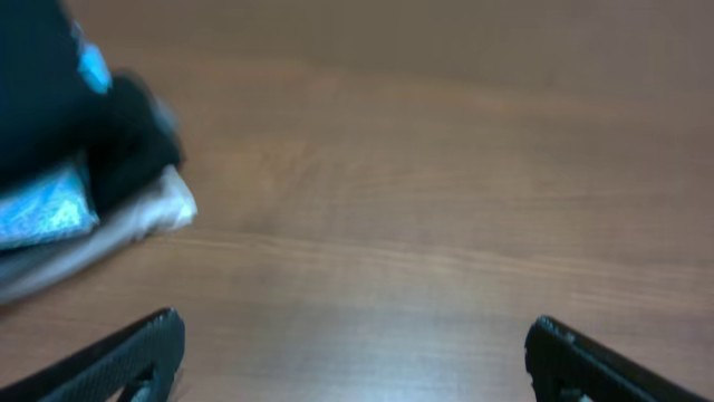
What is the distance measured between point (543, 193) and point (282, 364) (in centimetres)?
37.0

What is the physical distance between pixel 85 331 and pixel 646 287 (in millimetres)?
528

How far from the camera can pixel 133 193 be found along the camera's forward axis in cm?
30.9

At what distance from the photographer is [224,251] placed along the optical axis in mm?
347

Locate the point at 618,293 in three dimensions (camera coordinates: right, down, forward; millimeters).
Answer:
(267, 93, 368)

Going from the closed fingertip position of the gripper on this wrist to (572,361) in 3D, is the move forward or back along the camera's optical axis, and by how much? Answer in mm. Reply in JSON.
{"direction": "back", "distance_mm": 19}

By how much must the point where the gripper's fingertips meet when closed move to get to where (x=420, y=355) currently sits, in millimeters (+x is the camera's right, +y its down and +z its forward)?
(52, 94, 206)

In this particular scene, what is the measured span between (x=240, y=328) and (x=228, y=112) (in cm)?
31.2

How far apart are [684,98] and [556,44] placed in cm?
29.3

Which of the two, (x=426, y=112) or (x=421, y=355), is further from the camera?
(x=426, y=112)

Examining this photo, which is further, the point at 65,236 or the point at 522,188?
the point at 522,188

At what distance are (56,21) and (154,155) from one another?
0.357 feet

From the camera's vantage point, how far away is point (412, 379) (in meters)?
0.288

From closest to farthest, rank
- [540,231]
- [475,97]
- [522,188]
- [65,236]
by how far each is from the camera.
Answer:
[65,236]
[540,231]
[522,188]
[475,97]

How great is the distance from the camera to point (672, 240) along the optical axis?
42.8 centimetres

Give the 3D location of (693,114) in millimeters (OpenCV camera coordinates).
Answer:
(610, -159, 653)

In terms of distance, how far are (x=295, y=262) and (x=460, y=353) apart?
168 mm

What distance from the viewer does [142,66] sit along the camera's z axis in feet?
1.800

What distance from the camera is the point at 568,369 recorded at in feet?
0.254

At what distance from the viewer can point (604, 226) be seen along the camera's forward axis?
0.432 m

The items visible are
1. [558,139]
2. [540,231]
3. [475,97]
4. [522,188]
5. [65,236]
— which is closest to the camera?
[65,236]

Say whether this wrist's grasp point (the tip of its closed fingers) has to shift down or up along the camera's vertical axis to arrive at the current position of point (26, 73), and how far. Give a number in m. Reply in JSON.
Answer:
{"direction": "up", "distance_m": 0.111}

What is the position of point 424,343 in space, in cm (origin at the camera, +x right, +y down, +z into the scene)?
(5.7, 12.1, 30.9)

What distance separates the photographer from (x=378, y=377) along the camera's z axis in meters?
0.286

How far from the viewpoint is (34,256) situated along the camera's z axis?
268 mm

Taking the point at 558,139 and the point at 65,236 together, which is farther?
the point at 558,139

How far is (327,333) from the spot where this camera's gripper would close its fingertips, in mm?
225
